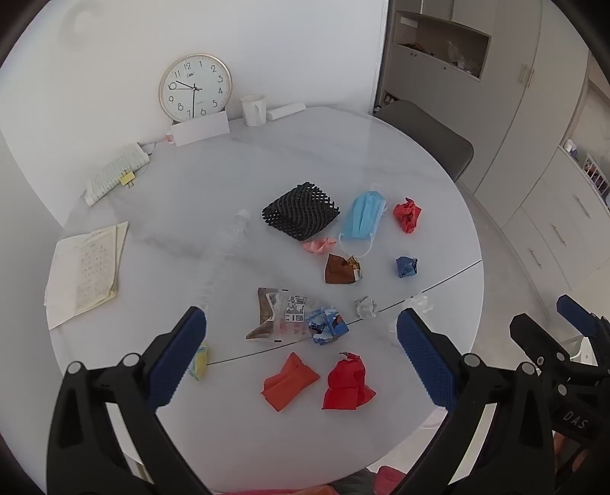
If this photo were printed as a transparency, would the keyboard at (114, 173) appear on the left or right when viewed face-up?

left

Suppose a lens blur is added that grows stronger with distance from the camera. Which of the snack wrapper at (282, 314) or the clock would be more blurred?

the clock

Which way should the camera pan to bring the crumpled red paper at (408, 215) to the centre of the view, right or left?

right

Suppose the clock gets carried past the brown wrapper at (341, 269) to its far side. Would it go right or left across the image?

right

